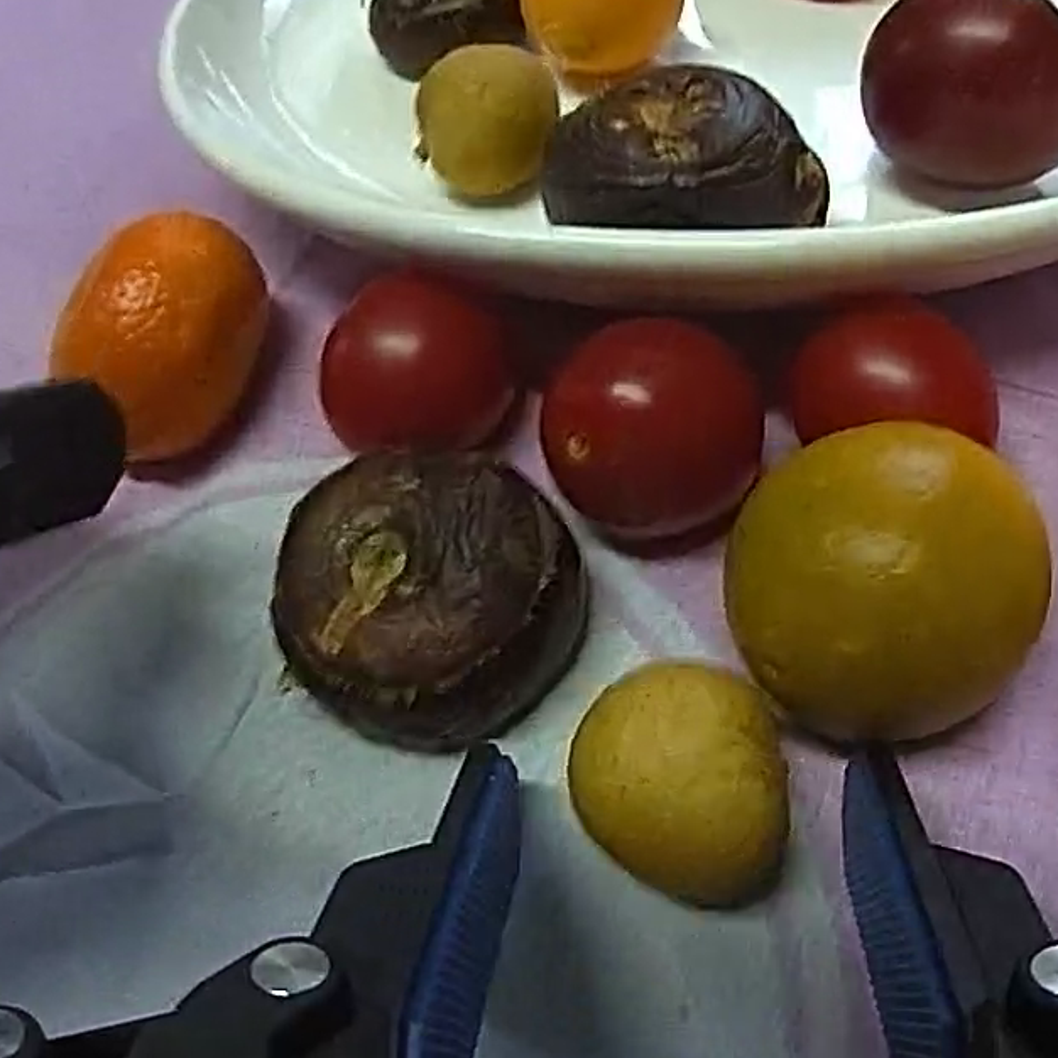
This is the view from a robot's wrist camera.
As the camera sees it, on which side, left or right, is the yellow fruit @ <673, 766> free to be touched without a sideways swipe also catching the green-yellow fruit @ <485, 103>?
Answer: right
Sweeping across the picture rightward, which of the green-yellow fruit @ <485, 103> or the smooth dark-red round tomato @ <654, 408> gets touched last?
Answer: the smooth dark-red round tomato
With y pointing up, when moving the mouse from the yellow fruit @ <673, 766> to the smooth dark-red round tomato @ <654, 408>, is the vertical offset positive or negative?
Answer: positive
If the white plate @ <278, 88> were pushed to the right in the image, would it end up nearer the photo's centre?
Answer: yes
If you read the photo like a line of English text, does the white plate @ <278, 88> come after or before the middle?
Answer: before
